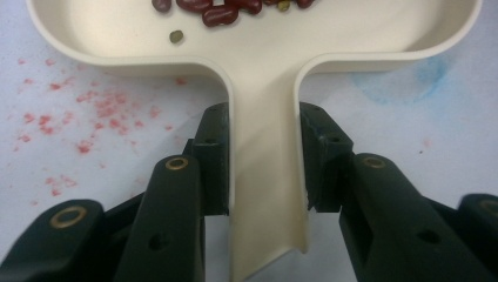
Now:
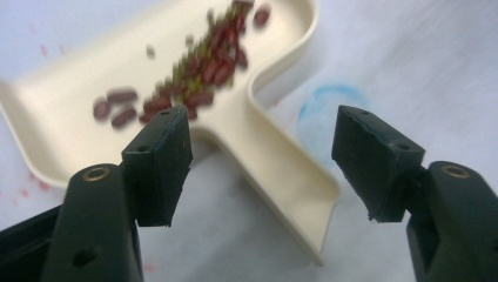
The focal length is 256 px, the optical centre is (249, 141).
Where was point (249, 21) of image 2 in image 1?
out of view
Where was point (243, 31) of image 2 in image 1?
out of view
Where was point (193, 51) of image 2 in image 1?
out of view
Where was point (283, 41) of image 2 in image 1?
out of view
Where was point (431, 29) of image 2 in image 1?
out of view
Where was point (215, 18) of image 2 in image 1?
out of view
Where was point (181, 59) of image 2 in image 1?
out of view
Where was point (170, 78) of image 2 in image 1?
out of view
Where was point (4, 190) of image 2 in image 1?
out of view
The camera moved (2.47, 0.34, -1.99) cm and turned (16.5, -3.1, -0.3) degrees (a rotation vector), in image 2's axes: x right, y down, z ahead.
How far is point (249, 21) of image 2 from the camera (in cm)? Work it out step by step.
Match in image 1: out of view, so can't triangulate
Depth ≈ 16.9 cm
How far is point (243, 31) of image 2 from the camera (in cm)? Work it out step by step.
Match in image 1: out of view, so can't triangulate
Depth ≈ 16.3 cm
